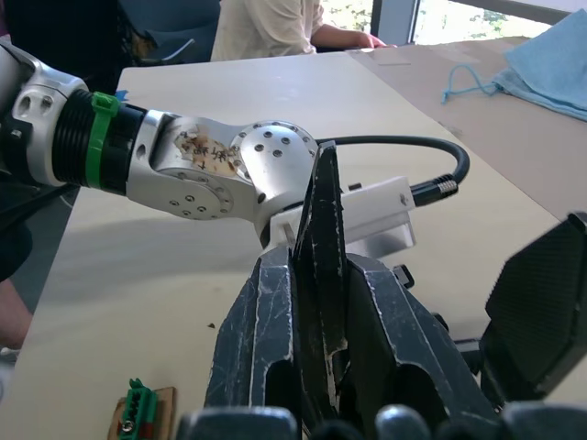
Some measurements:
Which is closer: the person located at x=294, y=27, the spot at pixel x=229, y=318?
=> The spot at pixel x=229, y=318.
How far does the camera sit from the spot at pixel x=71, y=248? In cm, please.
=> 27.3cm.
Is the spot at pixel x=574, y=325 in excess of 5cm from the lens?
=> Yes.
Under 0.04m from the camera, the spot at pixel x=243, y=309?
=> No.
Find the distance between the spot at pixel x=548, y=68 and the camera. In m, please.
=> 0.456m.
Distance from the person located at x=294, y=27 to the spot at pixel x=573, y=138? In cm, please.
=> 95.8cm.
